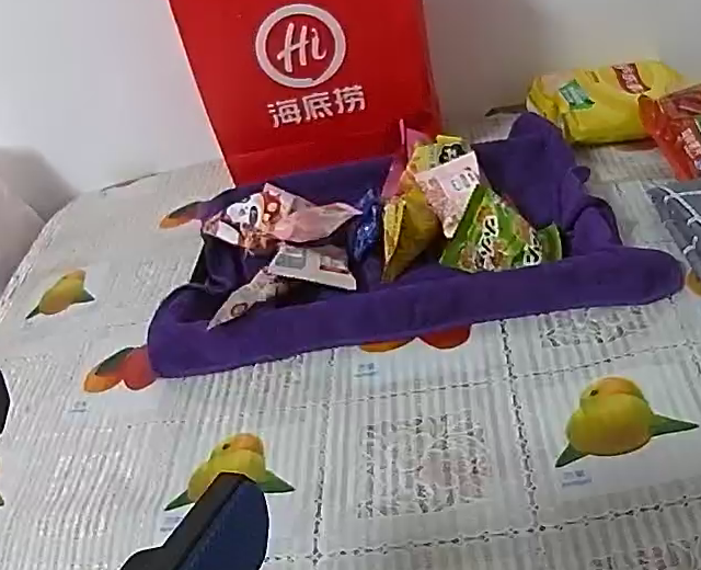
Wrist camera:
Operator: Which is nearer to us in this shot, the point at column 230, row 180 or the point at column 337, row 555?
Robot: point at column 337, row 555
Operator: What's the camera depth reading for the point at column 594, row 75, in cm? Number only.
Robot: 64.3
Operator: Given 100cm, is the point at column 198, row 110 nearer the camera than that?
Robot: Yes.
